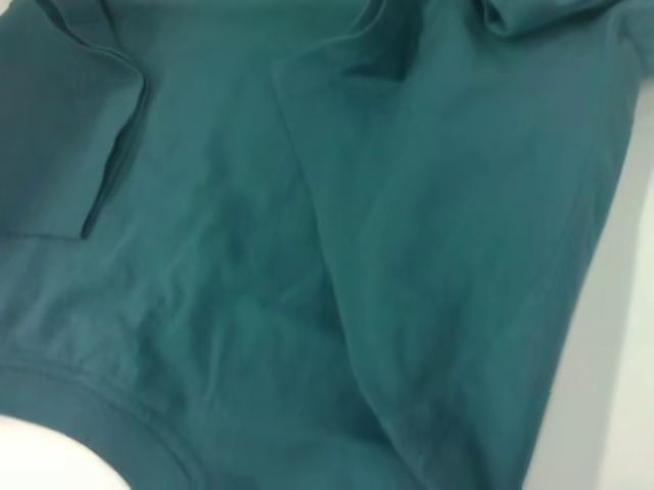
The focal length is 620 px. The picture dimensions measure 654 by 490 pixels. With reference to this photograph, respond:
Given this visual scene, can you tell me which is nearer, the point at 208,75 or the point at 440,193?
the point at 440,193

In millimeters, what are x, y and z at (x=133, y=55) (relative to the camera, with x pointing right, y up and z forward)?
(-121, 115, 377)

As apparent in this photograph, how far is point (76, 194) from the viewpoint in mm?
333

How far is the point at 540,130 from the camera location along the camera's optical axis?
28.5cm

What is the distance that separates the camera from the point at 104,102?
0.359 meters

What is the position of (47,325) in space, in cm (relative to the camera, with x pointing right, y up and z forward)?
(-13.8, -3.8, 30.1)

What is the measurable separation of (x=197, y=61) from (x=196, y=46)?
0.041 feet

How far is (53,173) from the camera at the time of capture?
344 millimetres

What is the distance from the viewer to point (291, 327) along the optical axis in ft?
0.886

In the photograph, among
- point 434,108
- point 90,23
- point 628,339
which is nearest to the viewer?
point 628,339

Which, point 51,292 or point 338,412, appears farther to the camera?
point 51,292

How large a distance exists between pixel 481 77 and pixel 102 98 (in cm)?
21.3

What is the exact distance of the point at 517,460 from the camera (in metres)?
0.229

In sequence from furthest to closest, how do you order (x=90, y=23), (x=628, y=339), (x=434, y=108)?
(x=90, y=23), (x=434, y=108), (x=628, y=339)

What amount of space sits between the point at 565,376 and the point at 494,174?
3.69 inches

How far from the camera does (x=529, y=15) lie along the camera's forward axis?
0.312 m

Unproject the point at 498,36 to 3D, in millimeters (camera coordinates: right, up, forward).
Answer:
(83, 106, 314)

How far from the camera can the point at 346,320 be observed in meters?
0.265

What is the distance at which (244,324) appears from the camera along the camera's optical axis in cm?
27.6

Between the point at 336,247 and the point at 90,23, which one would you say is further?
the point at 90,23

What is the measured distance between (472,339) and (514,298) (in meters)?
0.024

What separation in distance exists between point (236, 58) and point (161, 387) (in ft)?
0.616

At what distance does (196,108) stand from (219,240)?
87 mm
